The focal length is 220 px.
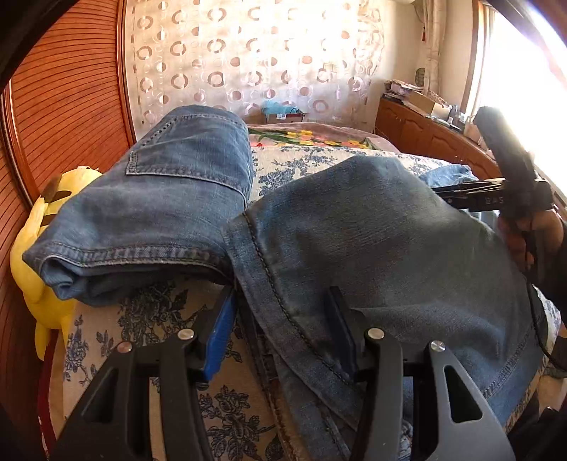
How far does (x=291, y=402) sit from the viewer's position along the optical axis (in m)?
0.085

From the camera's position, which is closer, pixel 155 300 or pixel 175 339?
pixel 175 339

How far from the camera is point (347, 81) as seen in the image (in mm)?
1572

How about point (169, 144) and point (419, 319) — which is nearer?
point (419, 319)

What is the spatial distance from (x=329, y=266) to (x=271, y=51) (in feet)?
6.485

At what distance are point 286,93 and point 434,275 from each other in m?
1.995

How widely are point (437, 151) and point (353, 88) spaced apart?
38.21 inches

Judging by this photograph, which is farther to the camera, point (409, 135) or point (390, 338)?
point (409, 135)

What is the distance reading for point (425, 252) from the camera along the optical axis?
5.10 inches

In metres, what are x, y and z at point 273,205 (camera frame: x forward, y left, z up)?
(0.140, 0.005, 0.020)

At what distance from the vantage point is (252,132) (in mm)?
1094

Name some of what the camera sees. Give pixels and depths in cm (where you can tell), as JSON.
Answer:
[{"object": "jeans", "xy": [372, 240], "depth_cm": 13.1}, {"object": "bed", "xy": [312, 160], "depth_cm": 30.5}, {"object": "wooden wardrobe door", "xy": [71, 106]}, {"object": "patterned curtain", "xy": [266, 60], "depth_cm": 139.4}, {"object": "yellow plush toy", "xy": [26, 285]}]

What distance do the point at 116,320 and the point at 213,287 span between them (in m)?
0.085

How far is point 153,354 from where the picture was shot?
6.2 cm

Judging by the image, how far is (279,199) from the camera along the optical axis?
0.468ft

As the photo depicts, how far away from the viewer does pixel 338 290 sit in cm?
10.7

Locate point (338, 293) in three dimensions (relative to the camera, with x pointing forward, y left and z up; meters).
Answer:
(0.104, -0.029, -0.029)

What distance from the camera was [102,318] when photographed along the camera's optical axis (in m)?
0.118
